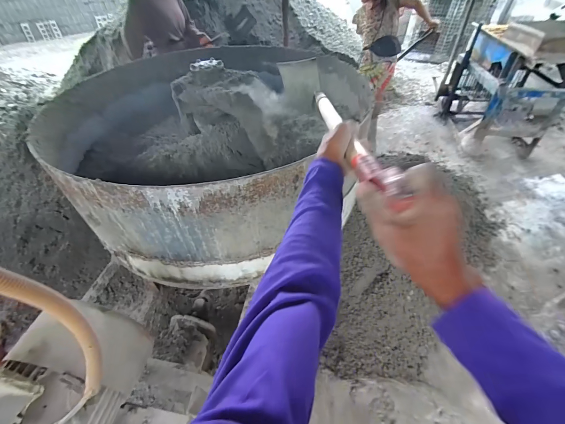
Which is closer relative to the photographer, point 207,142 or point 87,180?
point 87,180

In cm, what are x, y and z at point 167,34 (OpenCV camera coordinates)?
(-92.9, -142.8, 217.6)

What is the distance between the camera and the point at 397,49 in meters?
2.212

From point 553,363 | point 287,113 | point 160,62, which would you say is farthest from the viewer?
point 160,62

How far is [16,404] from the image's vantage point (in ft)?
1.444

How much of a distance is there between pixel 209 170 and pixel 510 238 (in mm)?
2151

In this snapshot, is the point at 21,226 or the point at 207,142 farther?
the point at 21,226

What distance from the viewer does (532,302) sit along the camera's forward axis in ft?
5.397

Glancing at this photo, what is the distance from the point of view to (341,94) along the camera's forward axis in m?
1.517

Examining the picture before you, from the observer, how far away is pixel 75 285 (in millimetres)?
1675

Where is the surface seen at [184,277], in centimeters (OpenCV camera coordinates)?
(-36.6, 24.5, 100.9)

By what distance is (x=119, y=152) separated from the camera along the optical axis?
52.44 inches

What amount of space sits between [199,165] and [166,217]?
15.09 inches

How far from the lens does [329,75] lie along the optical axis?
1.505m

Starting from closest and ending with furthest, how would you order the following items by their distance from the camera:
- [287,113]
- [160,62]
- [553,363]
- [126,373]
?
[553,363]
[126,373]
[287,113]
[160,62]

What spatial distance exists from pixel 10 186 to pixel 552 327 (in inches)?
143.15

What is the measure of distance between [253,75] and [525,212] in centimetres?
231.9

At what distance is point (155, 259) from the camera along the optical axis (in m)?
0.983

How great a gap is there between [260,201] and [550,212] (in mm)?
2551

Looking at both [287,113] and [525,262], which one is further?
[525,262]

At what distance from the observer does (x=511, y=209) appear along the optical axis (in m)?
2.150

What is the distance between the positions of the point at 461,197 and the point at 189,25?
2.596m

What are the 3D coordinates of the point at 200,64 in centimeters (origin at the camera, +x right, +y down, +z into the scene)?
(-33.9, -61.1, 111.7)
